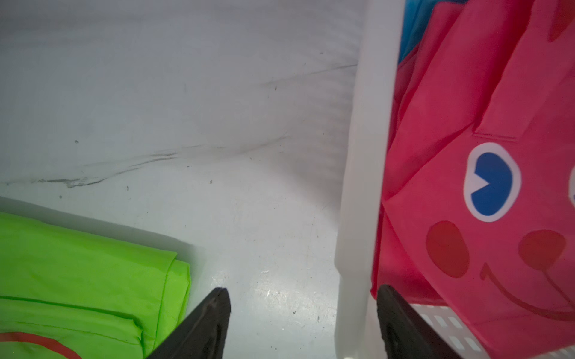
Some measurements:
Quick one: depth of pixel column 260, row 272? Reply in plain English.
Approximately 18.6 centimetres.
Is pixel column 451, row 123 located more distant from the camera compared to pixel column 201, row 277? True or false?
False
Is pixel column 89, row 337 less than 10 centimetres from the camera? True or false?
False
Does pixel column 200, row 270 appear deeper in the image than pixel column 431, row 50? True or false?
True
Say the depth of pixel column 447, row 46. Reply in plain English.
The camera is 13.8 centimetres from pixel column 447, row 46.
